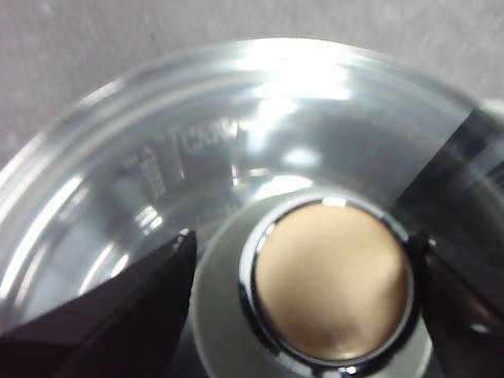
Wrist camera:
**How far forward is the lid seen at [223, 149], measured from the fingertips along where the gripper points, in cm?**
9.6 cm

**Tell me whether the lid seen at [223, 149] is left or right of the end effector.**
Left

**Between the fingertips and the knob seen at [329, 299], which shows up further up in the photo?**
The fingertips

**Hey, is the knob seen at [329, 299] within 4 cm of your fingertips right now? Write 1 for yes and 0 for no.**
1

